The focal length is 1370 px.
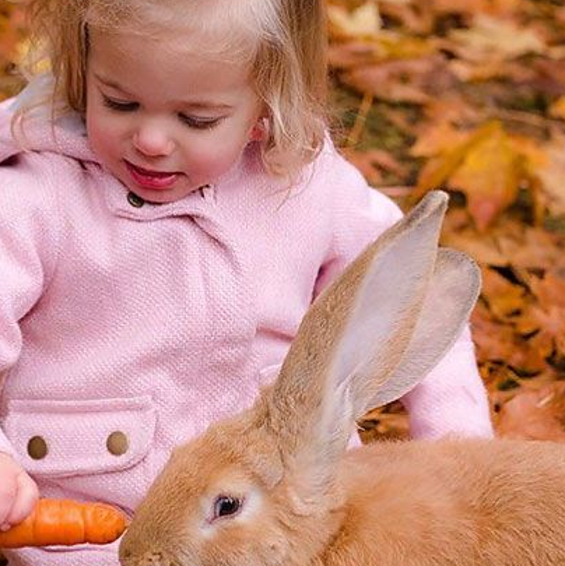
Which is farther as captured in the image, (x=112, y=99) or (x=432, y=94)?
(x=432, y=94)

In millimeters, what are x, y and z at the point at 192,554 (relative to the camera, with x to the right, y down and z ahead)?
(-154, 464, 2322)

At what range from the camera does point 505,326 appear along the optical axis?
3929 mm

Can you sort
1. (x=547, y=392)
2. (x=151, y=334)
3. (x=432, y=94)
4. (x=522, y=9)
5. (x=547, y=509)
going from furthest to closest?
(x=522, y=9), (x=432, y=94), (x=547, y=392), (x=151, y=334), (x=547, y=509)

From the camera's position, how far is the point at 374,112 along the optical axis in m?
5.36

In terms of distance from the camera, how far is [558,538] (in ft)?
7.91

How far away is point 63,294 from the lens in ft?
9.66

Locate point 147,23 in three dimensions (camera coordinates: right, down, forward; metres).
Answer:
(-0.27, -0.51, 2.72)

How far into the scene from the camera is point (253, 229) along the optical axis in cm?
305

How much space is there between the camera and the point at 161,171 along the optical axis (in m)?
2.87

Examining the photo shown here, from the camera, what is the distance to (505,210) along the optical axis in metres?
4.63

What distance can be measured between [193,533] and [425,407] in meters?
0.97

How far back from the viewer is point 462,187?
4548 mm

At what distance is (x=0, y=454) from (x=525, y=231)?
7.99ft

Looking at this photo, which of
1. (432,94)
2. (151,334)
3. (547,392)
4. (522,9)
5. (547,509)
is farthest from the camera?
(522,9)

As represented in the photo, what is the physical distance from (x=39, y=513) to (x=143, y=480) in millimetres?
319

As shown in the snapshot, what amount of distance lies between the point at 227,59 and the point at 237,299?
0.52m

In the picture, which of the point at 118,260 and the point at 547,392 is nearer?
the point at 118,260

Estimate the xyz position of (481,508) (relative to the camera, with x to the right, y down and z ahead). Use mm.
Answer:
(359, 405, 2460)

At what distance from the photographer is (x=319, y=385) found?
231 centimetres

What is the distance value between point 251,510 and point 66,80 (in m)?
1.16

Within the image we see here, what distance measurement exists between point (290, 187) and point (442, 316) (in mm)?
606
